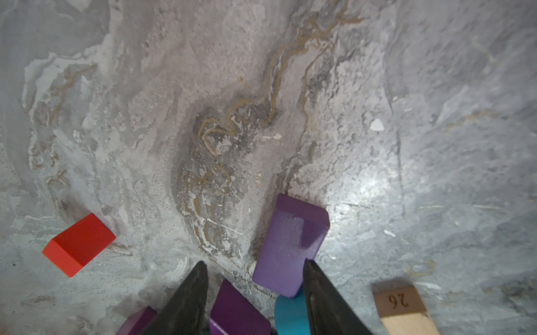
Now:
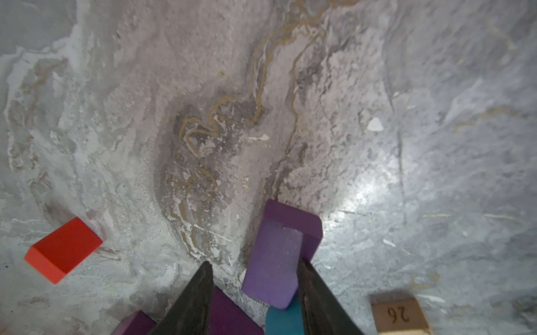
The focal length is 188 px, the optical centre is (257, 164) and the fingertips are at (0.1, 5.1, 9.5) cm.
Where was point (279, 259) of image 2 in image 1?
[289, 247]
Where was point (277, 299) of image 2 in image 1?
[287, 288]
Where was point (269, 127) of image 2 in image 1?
[282, 127]
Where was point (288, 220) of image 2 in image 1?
[297, 213]
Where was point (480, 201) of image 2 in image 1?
[469, 193]
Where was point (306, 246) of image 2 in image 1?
[313, 237]
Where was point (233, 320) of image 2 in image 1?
[242, 311]
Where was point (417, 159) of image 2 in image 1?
[413, 156]
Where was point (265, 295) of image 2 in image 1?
[275, 284]
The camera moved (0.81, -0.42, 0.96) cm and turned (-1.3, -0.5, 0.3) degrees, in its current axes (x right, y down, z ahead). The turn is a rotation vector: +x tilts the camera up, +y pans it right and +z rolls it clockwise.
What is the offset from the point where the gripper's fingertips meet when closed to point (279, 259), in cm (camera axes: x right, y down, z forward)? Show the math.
In image 1: (289, 247)
Lens distortion: small
Without the rotation = (289, 247) rotated by (1.3, 0.5, -0.3) degrees = (291, 242)
Shift in y = 242 - 259 = -17 px
Pixels from centre = 242 - 164 = 78 px
Depth = (focal length * move down - pixels from centre * move ahead) / shift = (188 * (-0.42) - 78 * 0.96) / (-17) = (-78.96 - 74.88) / (-17) = -153.84 / (-17) = 9.0 cm
Right of the camera ≈ 1.0 cm
Down from the camera ≈ 4.3 cm
Offset = (right, down, depth) - fingertips = (1.0, 4.3, 9.0) - (0.1, 5.1, 9.5) = (0.9, -0.8, -0.5) cm
Between the fingers? yes
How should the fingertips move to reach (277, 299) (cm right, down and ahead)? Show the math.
In image 1: (287, 288)
Lens distortion: small
Without the rotation = (287, 288) rotated by (1.3, 0.5, -0.3) degrees = (289, 282)
Shift in y = 282 - 299 = -17 px
Pixels from centre = 282 - 164 = 118 px
Depth = (focal length * move down - pixels from centre * move ahead) / shift = (188 * (-0.42) - 118 * 0.96) / (-17) = (-78.96 - 113.28) / (-17) = -192.24 / (-17) = 11.3 cm
Right of the camera ≈ 1.2 cm
Down from the camera ≈ 7.6 cm
Offset = (right, down, depth) - fingertips = (1.2, 7.6, 11.3) - (0.1, 5.1, 9.5) = (1.1, 2.5, 1.8) cm
Between the fingers? no
